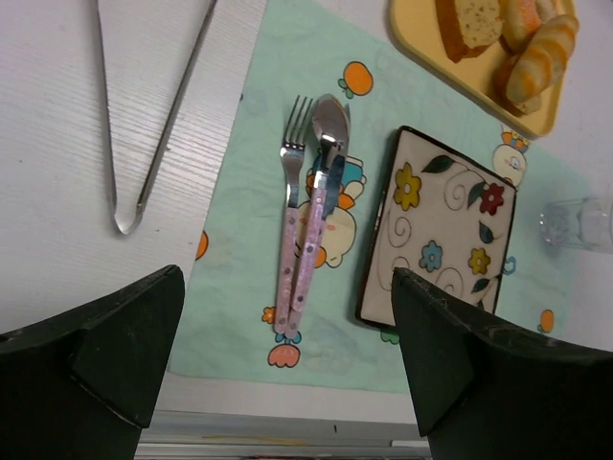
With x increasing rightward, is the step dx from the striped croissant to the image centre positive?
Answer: no
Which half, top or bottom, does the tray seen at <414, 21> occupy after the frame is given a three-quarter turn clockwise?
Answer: top
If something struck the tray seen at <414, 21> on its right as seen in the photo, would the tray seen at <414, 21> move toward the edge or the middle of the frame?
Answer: the middle
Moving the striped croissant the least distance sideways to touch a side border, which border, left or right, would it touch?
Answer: right
